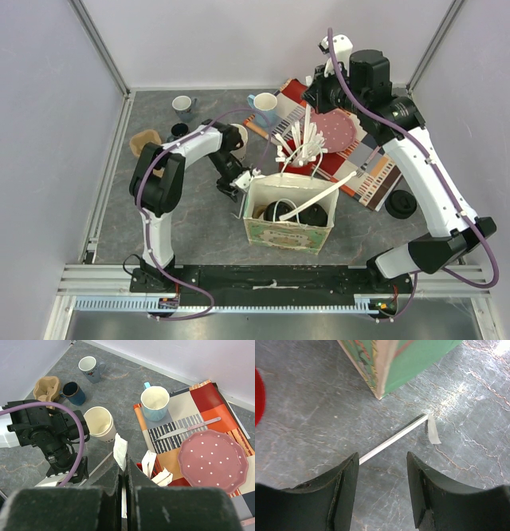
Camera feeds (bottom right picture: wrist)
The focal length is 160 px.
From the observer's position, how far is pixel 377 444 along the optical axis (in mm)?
181

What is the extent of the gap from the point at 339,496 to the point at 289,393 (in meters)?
0.141

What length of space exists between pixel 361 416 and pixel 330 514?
11.9 cm

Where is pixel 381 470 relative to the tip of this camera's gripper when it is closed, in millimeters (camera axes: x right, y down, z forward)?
(-2, 23, 37)

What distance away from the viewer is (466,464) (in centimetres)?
18.8

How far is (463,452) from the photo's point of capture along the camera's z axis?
0.186m

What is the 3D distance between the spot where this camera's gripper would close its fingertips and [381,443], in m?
0.033

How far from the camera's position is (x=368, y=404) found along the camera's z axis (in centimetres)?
17.4

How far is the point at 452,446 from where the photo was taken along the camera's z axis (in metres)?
0.185

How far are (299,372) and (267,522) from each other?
16.9 cm

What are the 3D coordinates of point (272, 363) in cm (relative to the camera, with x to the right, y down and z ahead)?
(-12.0, -7.7, 16.5)

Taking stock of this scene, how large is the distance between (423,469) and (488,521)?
0.206 ft

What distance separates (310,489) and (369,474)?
0.122 metres

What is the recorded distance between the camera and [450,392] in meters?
0.176

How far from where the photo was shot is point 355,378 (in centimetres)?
17.0

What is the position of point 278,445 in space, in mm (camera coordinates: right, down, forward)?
(-122, 11, 178)

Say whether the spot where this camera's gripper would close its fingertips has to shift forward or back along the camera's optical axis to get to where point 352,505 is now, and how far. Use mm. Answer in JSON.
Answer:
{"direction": "back", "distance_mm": 32}

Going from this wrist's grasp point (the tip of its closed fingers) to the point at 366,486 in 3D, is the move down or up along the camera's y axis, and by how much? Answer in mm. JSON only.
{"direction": "down", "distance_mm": 42}

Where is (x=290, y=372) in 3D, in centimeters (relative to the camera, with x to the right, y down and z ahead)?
(-10.2, -6.9, 16.7)

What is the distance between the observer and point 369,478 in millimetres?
187

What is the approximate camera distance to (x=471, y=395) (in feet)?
0.580

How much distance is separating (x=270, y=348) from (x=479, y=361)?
0.742 ft
